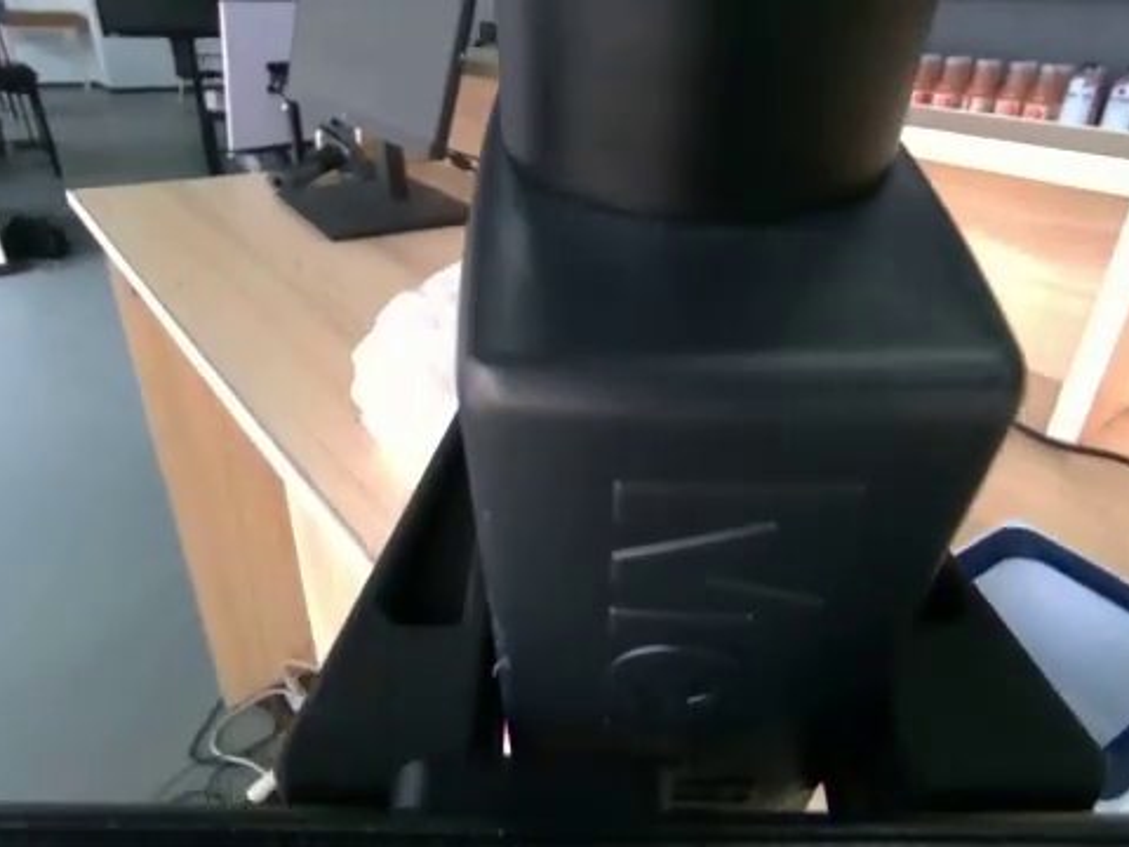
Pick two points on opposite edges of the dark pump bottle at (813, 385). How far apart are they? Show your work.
Physical size: about 3.6 cm
Edge pixels: (462, 385), (1021, 385)
Size in the image = 1021 - 462 = 559 px
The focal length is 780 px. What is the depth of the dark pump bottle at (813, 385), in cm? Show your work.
Depth = focal length * physical size / size in the image = 780 * 3.6 / 559 = 5.0 cm
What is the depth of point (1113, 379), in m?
0.470
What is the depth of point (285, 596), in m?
1.367
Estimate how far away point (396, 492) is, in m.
0.421
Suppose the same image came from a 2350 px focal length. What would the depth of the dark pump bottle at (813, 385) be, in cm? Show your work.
Depth = focal length * physical size / size in the image = 2350 * 3.6 / 559 = 15.1 cm
